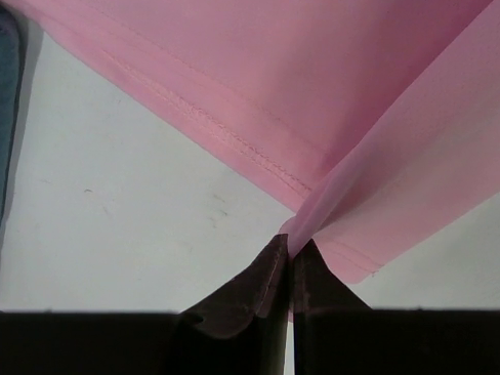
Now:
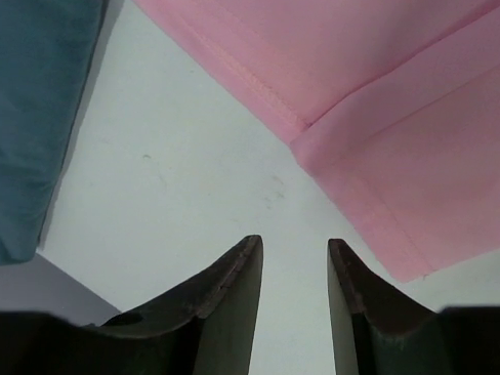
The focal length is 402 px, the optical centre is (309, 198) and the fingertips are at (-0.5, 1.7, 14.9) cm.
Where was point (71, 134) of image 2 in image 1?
[8, 177]
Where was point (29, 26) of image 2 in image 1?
out of view
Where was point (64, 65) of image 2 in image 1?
out of view
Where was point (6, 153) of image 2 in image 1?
out of view
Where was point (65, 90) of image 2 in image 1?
out of view
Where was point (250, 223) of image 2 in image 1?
[199, 243]
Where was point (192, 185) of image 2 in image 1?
[136, 214]
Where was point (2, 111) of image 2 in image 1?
out of view
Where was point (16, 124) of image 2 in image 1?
out of view
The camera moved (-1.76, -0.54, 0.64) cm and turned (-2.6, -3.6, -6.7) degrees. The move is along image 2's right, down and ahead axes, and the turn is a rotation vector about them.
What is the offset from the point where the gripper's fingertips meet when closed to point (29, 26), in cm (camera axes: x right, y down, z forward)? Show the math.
Same point in image 1: out of view, so can't triangulate
Depth ≈ 16.7 cm
Right of the camera ≈ -11.8 cm
Down from the camera ≈ -7.3 cm
Offset = (right, down, depth) − fingertips = (-11.8, -7.3, 16.7) − (-0.5, 1.7, 14.9) = (-11.3, -9.0, 1.8) cm
If I closed now, would that point be between the fingertips? no
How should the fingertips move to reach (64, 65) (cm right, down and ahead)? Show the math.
Same point in image 1: out of view, so can't triangulate
Depth ≈ 18.4 cm
Right of the camera ≈ -11.4 cm
Down from the camera ≈ -6.2 cm
Offset = (right, down, depth) − fingertips = (-11.4, -6.2, 18.4) − (-0.5, 1.7, 14.9) = (-10.9, -7.9, 3.5) cm
If I closed now, would that point be between the fingertips? no
